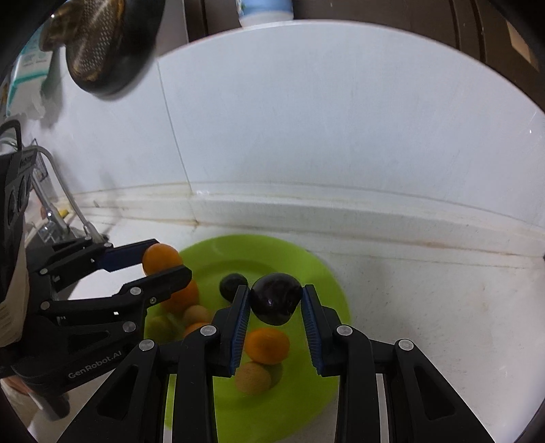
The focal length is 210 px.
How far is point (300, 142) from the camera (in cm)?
20.2
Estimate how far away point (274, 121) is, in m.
0.19
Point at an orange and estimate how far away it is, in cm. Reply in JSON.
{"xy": [159, 257], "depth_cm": 13.6}
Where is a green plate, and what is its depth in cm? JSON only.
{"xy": [292, 402], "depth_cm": 11.6}
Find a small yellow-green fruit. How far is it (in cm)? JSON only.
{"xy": [252, 379], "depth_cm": 12.2}
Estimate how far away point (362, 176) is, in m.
0.21
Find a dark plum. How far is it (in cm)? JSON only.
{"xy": [275, 295], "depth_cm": 10.6}
